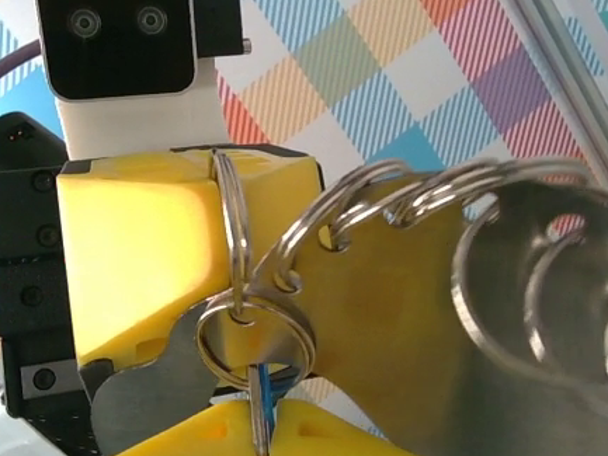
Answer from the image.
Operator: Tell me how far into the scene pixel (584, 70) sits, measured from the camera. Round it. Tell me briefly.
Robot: Around 0.76 m.
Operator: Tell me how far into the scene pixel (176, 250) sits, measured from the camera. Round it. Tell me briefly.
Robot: Roughly 0.08 m.
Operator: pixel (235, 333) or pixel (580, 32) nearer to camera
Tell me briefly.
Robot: Pixel (235, 333), I think.
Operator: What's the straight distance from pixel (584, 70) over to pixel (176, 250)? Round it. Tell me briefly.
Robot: ~0.81 m
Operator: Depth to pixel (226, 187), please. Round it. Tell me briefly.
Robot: It's about 0.08 m away.
